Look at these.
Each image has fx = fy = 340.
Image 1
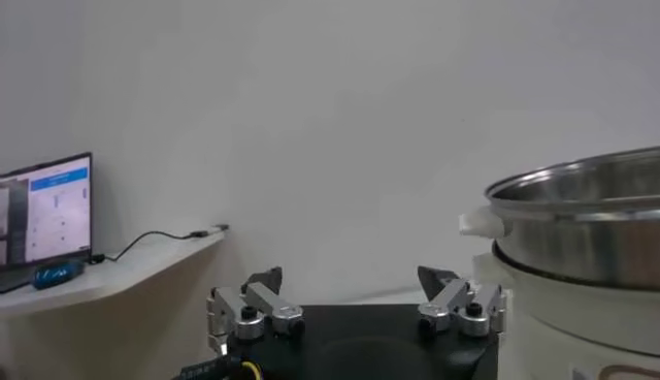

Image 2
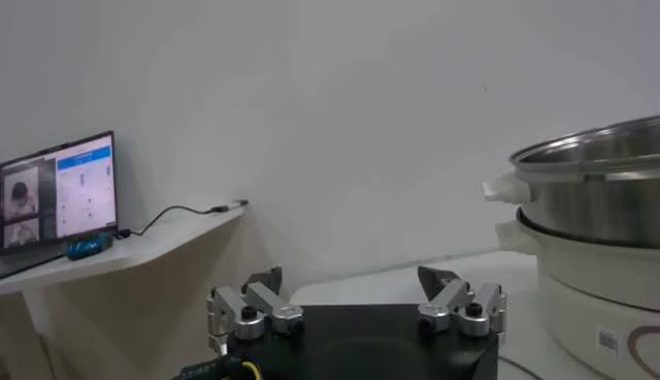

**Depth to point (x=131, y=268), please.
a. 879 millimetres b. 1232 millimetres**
a

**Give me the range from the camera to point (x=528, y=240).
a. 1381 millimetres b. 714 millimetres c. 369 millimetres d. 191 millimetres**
c

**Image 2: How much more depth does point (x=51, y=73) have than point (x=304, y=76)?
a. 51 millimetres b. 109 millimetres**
b

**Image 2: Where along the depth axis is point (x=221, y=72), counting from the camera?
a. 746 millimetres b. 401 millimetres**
a

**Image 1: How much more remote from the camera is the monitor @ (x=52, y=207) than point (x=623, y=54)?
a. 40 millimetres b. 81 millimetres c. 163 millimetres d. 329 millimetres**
c

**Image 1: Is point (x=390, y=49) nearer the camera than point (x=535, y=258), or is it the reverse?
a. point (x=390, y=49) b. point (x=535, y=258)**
b

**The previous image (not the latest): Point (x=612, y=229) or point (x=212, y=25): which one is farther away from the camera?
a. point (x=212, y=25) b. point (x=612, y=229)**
a

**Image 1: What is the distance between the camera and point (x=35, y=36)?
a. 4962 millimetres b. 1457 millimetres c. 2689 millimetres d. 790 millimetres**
d

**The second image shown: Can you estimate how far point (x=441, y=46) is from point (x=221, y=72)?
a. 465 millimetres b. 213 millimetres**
a

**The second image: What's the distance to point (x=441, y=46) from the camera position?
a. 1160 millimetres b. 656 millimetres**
b

